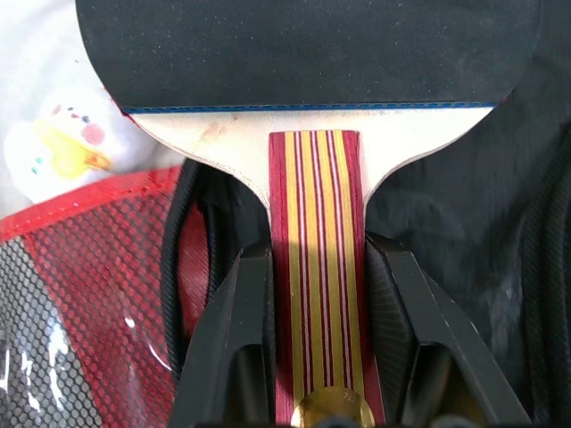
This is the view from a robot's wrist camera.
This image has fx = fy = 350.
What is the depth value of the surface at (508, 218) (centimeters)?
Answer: ~13.1 centimeters
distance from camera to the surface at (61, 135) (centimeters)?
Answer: ~17.5 centimeters
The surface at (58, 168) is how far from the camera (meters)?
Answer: ~0.175 meters
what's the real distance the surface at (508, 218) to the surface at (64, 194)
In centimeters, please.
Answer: ~19.5 centimeters
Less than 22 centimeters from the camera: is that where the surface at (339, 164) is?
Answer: yes
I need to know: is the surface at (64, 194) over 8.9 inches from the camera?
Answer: no
